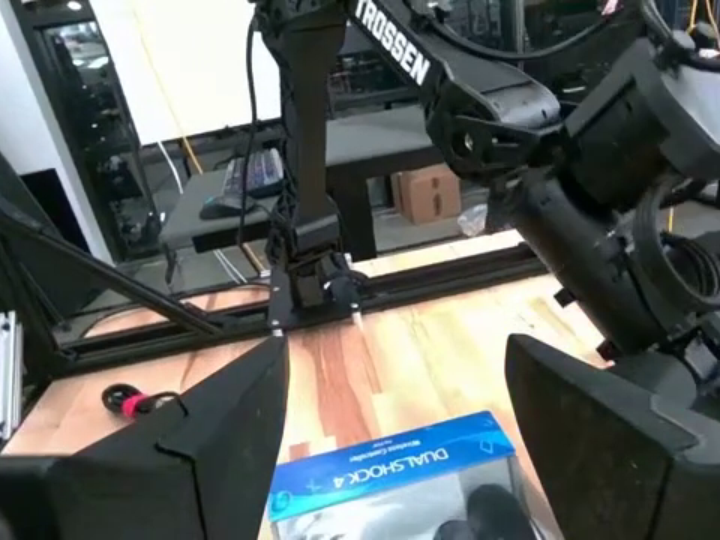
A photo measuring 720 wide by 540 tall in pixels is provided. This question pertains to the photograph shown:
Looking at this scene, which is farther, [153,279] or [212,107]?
[153,279]

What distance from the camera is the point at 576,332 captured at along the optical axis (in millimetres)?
547

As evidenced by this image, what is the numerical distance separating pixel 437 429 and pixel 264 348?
28.6cm

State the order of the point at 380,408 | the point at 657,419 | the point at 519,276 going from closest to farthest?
the point at 657,419 → the point at 380,408 → the point at 519,276

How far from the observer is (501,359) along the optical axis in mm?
525

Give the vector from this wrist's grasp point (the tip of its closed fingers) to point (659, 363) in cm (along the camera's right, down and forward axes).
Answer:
(15.2, 3.2, 15.3)

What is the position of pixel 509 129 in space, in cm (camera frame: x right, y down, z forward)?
(9.6, -9.0, 31.2)

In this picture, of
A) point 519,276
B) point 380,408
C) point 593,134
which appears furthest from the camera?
point 519,276

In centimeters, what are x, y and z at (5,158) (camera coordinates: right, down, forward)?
(-202.9, -63.8, 273.9)

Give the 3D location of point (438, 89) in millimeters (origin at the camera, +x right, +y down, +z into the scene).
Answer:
(56, -129, 348)

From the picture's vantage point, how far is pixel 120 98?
8.425 ft

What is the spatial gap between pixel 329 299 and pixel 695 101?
1.584 ft

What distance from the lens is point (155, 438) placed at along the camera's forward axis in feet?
0.200

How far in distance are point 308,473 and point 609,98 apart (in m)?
0.303

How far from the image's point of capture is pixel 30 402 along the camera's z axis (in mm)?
590

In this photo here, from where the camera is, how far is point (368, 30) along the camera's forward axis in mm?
398

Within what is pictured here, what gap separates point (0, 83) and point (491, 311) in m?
3.243

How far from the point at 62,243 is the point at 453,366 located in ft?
1.566

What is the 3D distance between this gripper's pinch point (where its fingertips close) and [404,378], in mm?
425

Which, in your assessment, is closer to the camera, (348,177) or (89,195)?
(348,177)

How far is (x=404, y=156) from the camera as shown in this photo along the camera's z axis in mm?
984

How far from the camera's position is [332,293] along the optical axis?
66.8 centimetres

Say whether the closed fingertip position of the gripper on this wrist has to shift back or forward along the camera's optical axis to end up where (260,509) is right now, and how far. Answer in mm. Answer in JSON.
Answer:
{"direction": "back", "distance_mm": 25}

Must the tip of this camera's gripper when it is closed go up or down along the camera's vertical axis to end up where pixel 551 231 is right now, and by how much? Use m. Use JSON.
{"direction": "up", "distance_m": 0.042}

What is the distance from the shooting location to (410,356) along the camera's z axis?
21.91 inches

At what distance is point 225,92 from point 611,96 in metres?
2.629

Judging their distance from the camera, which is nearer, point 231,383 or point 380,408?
point 231,383
